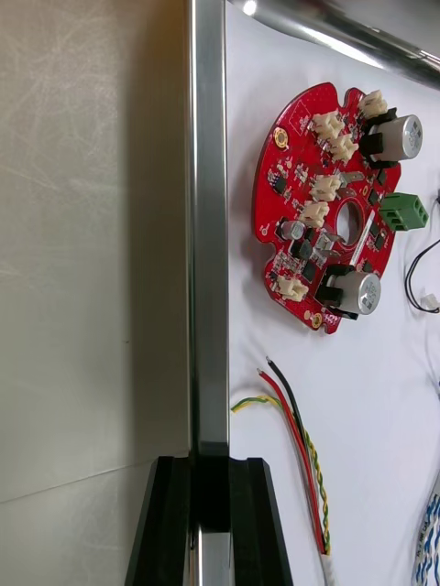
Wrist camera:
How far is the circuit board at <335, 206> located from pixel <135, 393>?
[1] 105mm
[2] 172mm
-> 1
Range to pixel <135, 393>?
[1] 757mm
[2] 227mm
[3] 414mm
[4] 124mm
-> 4
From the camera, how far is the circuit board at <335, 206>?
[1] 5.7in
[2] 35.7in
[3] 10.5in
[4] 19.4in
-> 1
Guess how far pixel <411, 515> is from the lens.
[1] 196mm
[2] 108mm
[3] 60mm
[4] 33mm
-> 1
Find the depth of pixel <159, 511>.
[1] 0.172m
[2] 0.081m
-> 2
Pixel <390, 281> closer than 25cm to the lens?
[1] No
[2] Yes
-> 2
